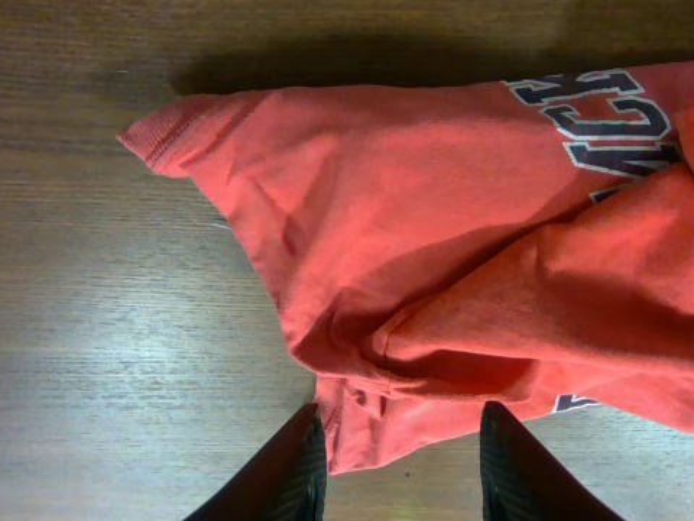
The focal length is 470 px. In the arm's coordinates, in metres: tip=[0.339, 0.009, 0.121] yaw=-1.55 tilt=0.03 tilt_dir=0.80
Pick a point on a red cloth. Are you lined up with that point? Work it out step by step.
Red cloth: at (470, 287)
Going straight down, the gripper lands at: (408, 242)
Gap right in the picture ~ 0.024 m
Gap up in the picture ~ -0.013 m
Picture right, in the arm's axes = (cos(yaw), sin(yaw)) = (cos(-1.55), sin(-1.55)) = (0.021, -1.000)
Picture up, in the arm's axes = (-sin(yaw), cos(yaw)) = (1.000, 0.021)
Move = gap right * picture right + gap up * picture up = 0.024 * (0.021, -1.000) + (-0.013) * (1.000, 0.021) = (-0.012, -0.024) m
Goal = tip + move = (0.339, 0.009) + (-0.012, -0.024) = (0.327, -0.015) m
Length of the move = sqrt((-0.012)**2 + (-0.024)**2) = 0.027 m
Lined up (within 0.02 m)? 0.027 >= 0.02, so no
